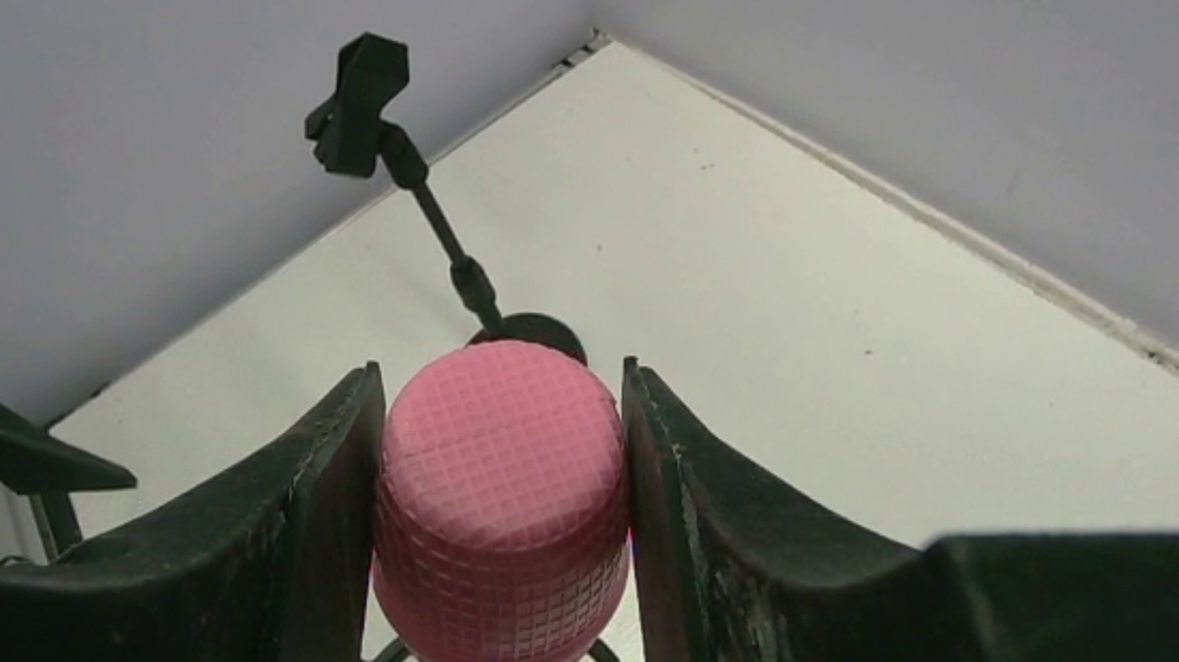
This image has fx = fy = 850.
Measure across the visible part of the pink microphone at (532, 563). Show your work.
True size ≈ 3.8 cm
Opposite edges: (376, 558), (627, 567)
Size in pixels = √((627 − 376)² + (567 − 558)²) = 251 px
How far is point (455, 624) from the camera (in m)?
0.122
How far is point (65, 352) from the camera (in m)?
0.806
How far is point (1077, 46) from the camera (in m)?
0.501
